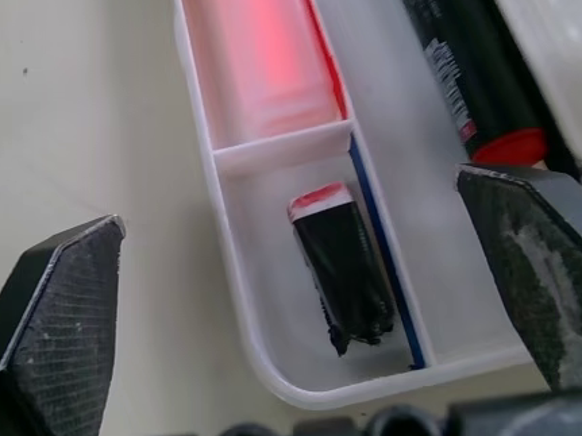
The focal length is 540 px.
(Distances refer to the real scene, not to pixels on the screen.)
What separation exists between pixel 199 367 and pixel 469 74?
0.319 ft

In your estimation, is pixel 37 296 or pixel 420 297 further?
pixel 420 297

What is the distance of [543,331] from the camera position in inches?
3.23

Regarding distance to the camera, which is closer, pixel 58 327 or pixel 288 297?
pixel 58 327

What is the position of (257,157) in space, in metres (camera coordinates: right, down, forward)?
(-0.009, -0.016, 0.141)

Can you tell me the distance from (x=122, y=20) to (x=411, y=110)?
9.4 cm

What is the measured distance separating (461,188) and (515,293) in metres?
0.025

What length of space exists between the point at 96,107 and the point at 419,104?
0.094 m

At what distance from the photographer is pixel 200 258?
137 millimetres

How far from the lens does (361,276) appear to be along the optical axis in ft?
0.403

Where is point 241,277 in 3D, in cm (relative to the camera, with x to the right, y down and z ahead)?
(-1.3, 1.5, 13.3)

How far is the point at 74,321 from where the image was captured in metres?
0.076

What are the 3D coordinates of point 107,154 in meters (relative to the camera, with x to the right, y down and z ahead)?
(-0.052, -0.018, 0.147)

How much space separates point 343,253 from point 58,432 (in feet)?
0.242

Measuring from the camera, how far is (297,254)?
13.9 centimetres

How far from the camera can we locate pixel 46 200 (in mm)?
142

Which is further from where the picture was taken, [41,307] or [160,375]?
[160,375]

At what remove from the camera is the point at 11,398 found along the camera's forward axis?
0.061 m

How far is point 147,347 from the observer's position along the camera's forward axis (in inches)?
5.06

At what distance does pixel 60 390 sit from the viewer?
0.069 metres

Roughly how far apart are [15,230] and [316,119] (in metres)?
0.087
